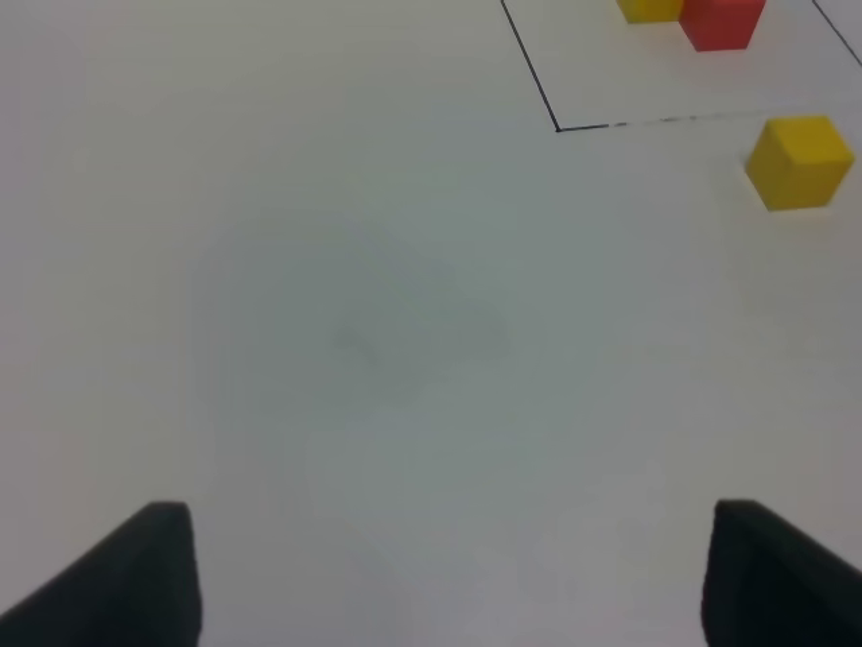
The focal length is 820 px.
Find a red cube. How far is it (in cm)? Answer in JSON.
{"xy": [714, 23], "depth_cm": 59.1}
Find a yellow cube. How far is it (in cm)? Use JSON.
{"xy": [800, 161], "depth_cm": 47.9}
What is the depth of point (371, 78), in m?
0.571
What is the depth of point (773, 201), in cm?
50.3
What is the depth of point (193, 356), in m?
0.427
